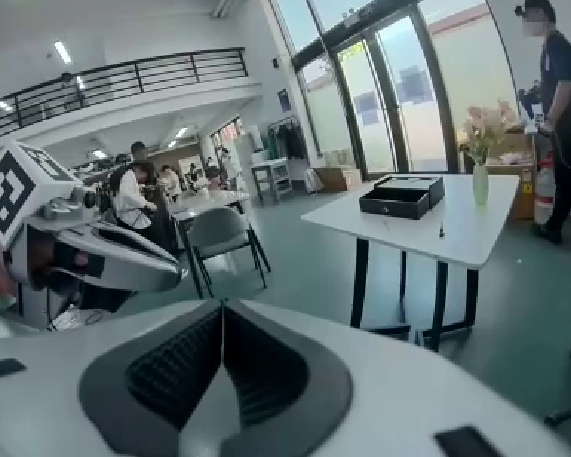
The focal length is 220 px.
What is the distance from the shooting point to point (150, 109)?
11.082 feet

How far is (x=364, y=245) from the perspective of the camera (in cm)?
102.4

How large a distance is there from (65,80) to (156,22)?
7.837 ft

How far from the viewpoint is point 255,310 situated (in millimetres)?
101

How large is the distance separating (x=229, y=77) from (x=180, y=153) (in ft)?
7.981

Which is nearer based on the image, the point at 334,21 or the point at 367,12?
the point at 367,12

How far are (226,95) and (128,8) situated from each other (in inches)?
121.89

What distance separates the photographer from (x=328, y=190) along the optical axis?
4249 mm

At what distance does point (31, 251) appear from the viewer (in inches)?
4.16

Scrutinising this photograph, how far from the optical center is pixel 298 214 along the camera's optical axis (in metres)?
3.435

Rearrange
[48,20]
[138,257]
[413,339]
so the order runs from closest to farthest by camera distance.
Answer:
[138,257] < [413,339] < [48,20]

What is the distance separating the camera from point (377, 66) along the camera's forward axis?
298.2 cm

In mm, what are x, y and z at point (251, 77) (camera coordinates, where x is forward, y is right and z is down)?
(4435, -644, -3458)

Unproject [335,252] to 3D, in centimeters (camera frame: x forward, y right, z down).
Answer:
(221.6, 48.3, 23.6)

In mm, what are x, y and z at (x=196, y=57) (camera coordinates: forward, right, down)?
(3797, -1804, -3794)

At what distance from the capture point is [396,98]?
306.6 centimetres

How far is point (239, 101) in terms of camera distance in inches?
191.89

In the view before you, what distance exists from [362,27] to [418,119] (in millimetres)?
1643

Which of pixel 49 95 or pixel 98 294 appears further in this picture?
pixel 49 95

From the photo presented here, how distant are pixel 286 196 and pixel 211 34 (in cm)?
425.3

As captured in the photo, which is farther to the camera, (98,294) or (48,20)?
(48,20)

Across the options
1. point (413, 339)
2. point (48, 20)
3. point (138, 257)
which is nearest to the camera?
point (138, 257)

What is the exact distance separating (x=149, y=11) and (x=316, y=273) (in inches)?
234.10
